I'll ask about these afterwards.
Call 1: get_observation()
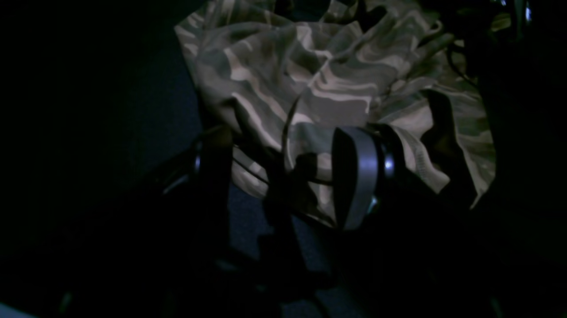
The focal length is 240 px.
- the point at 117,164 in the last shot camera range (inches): 8.6
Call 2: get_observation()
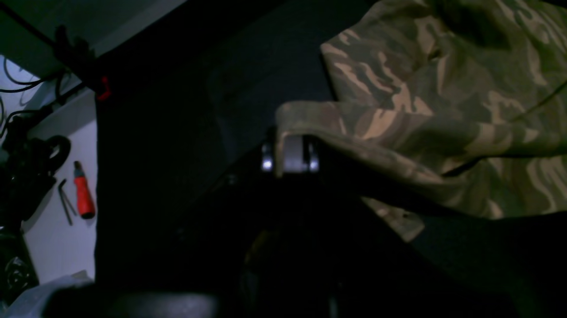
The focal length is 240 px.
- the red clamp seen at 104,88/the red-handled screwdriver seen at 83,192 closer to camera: red-handled screwdriver
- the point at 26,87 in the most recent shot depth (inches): 21.7
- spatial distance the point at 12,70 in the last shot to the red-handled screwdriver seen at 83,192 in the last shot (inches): 20.6
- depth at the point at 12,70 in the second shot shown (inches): 23.4
